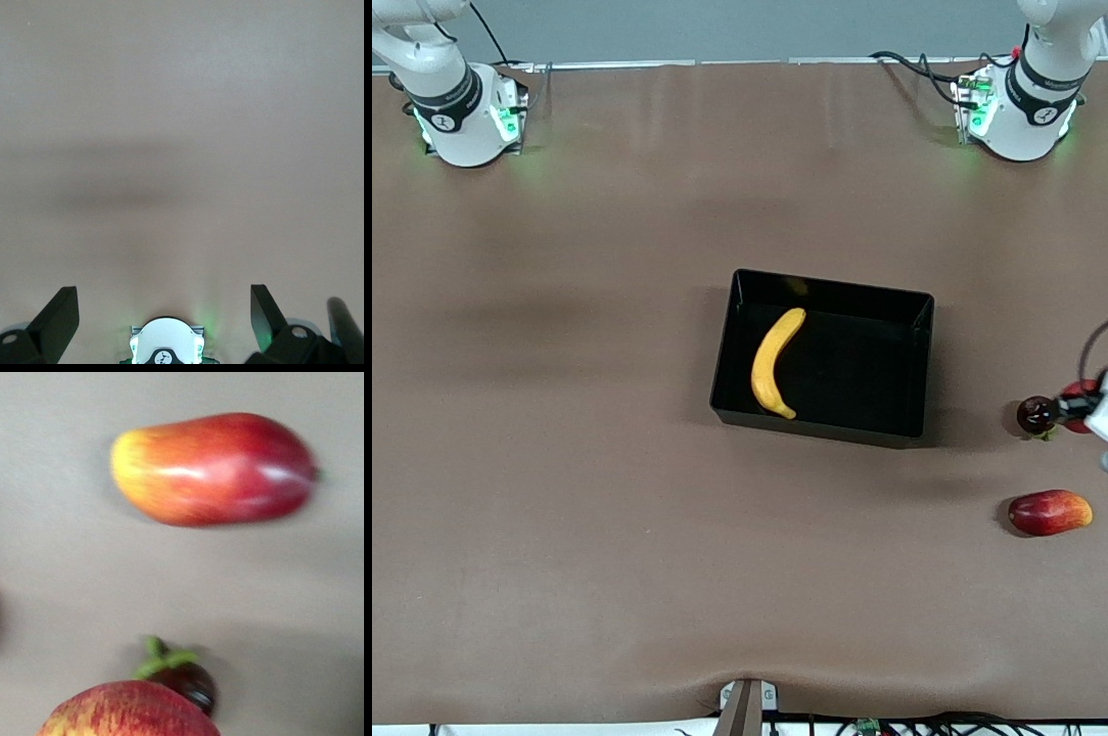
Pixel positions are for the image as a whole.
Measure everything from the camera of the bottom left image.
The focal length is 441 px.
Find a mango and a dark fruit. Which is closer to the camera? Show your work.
Mango: at (214, 470), depth ≈ 24.1 cm
Dark fruit: at (177, 674), depth ≈ 28.6 cm
Depths: 24.1 < 28.6
Closer: mango
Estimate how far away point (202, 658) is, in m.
0.324
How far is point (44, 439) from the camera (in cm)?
30.2
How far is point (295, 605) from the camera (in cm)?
30.8
